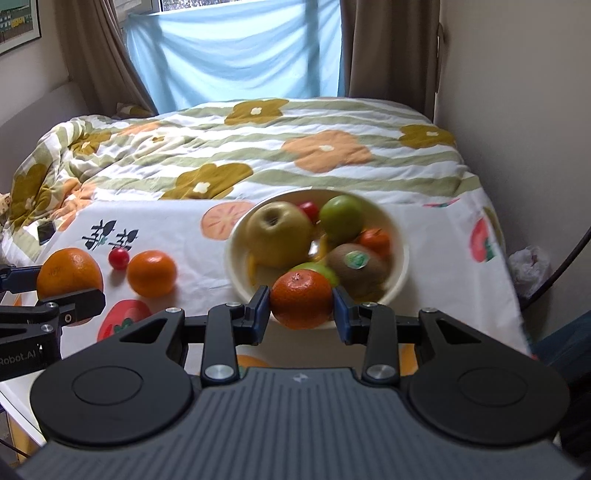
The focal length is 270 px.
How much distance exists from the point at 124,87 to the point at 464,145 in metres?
1.931

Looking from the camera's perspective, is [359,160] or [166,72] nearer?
[359,160]

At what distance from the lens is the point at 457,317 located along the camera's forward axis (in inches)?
9.66

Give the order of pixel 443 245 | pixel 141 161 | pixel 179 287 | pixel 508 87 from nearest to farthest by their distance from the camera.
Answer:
pixel 179 287 → pixel 443 245 → pixel 508 87 → pixel 141 161

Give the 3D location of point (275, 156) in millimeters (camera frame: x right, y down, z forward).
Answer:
(-73, -220, 842)

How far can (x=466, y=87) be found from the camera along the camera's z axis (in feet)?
2.966

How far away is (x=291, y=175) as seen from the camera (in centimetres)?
76.4

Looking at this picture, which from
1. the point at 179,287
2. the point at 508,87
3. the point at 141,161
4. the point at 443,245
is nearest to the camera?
the point at 179,287

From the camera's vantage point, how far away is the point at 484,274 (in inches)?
10.17

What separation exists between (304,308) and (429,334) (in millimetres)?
64

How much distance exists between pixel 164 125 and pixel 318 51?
0.910 metres

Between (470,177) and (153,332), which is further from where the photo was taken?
(470,177)

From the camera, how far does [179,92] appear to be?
1.451 metres

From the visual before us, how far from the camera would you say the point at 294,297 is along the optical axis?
4.97 inches

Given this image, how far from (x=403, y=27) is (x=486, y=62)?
0.523m

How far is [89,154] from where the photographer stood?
94.0 cm

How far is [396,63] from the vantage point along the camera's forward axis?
1.180m

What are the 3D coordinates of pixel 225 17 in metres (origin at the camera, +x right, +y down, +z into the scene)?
(-0.406, -1.158, 1.160)

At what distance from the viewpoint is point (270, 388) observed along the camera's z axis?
5.2 centimetres

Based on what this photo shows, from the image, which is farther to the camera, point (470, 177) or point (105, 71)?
point (105, 71)

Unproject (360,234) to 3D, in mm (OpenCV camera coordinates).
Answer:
(69, 8, 306)

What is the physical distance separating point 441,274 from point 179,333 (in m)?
0.293

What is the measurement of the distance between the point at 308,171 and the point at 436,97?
95.7cm
